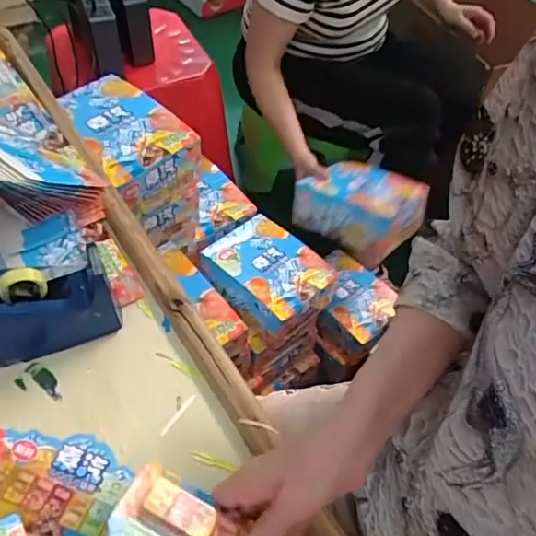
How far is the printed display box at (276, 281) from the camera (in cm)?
94.8
